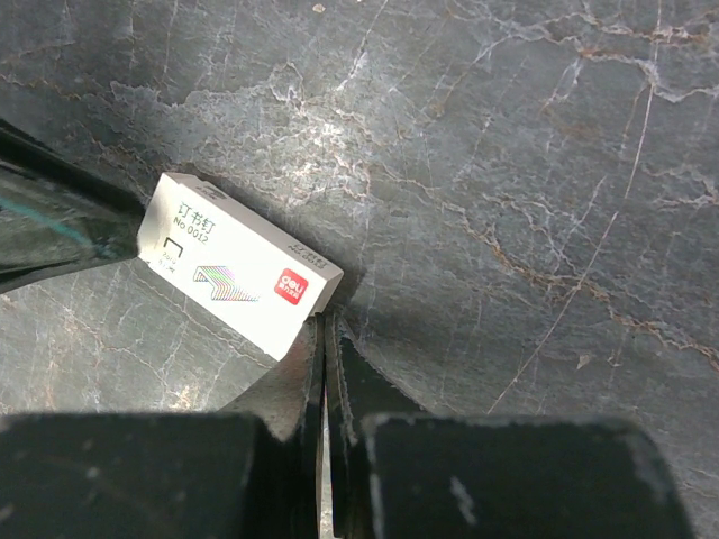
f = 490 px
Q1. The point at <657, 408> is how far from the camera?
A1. 5.2 inches.

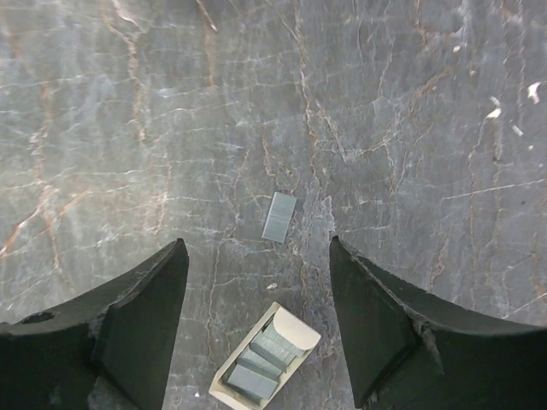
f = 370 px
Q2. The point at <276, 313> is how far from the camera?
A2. 7.8 inches.

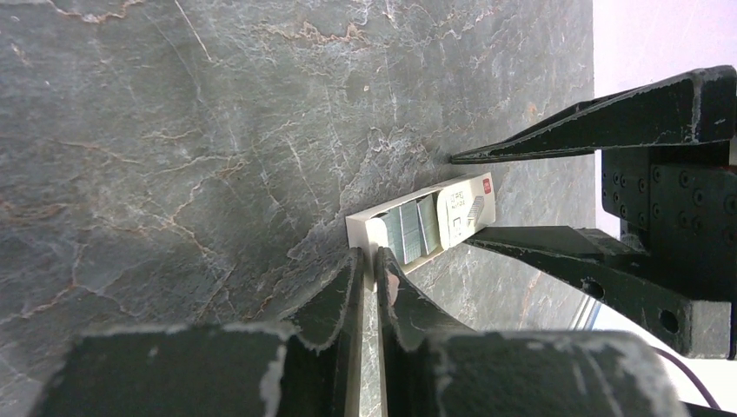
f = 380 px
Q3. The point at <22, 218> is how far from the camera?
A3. 3.1 inches.

